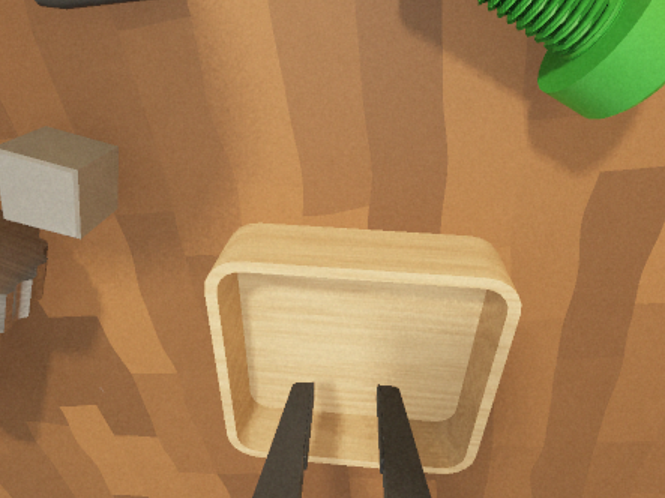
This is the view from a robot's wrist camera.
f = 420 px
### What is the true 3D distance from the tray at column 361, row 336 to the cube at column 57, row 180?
My estimate is 10.6 cm.

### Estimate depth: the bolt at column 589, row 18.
It's roughly 8.2 cm from the lens.

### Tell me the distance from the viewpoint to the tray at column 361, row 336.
Roughly 15.5 cm from the viewpoint.

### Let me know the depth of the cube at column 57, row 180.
Roughly 11.1 cm.

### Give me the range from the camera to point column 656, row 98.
The depth is 10.7 cm.

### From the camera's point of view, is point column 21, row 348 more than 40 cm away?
no

